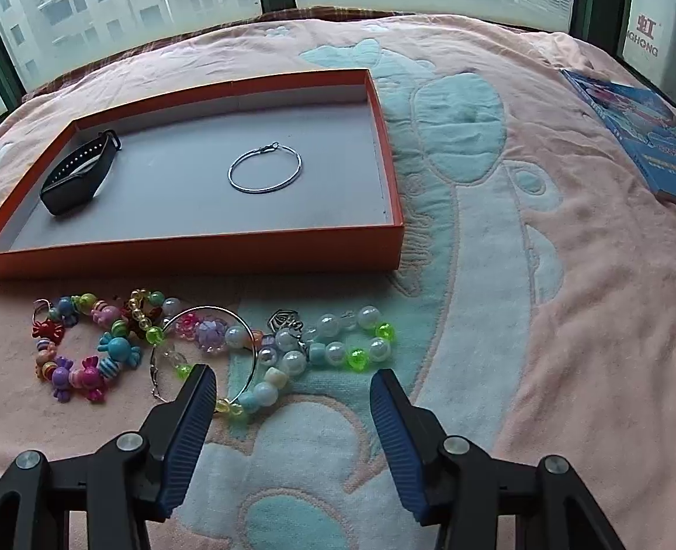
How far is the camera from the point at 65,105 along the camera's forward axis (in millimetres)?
395

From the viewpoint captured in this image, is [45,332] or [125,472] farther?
[45,332]

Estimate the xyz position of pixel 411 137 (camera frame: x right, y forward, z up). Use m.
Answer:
(0.056, 0.246, 0.099)

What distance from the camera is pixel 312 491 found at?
0.366 ft

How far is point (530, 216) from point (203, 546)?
0.755 feet

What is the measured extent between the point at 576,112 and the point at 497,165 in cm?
16.9

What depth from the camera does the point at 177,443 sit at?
0.07 meters

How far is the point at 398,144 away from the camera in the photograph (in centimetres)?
24.0

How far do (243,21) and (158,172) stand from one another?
1.356 feet

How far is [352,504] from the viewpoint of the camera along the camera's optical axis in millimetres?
108

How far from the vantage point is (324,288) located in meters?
0.17

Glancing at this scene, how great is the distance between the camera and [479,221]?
19.1 centimetres

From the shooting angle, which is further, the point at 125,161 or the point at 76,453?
the point at 125,161

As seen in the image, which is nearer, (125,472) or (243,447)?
(125,472)

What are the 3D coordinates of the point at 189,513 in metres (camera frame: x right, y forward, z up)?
(-0.052, 0.104, -0.089)

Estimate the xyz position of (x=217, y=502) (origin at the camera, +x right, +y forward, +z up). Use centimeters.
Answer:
(-4.2, 10.8, -8.4)

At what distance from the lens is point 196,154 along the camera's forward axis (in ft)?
0.81

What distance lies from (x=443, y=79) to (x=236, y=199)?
0.831ft

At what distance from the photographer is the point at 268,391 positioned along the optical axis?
13.1cm

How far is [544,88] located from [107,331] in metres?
0.45

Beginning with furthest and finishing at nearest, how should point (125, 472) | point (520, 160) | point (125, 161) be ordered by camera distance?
point (125, 161) > point (520, 160) > point (125, 472)

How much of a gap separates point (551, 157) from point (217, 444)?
0.28 meters

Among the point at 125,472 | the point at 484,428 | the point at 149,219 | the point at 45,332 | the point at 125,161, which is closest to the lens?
the point at 125,472
